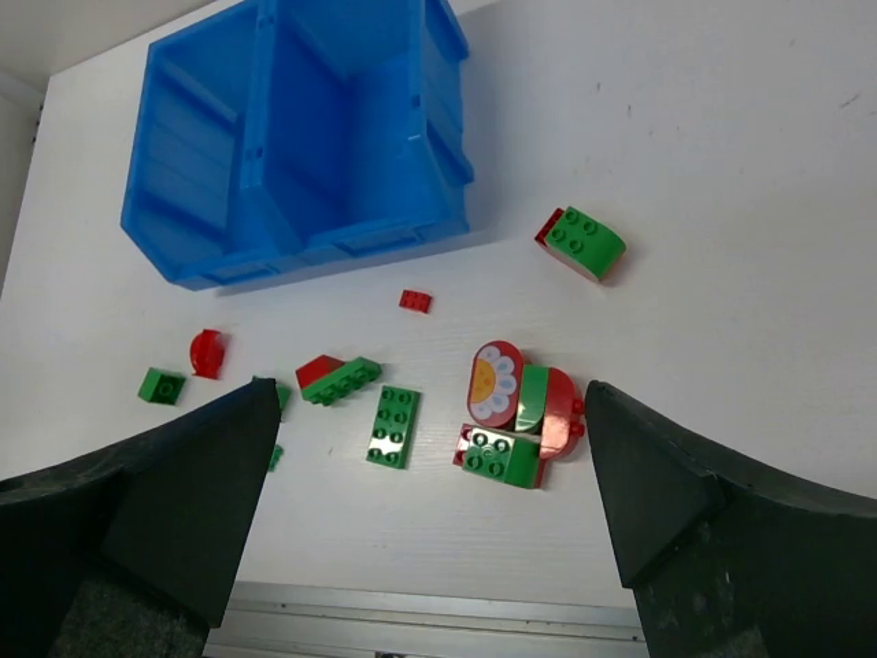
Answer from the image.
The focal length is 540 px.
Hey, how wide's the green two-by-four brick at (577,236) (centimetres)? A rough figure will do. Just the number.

3

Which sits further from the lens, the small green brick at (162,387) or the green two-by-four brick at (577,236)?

small green brick

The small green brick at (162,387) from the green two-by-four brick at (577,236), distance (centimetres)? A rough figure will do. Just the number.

42

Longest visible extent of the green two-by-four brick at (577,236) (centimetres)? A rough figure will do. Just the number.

5

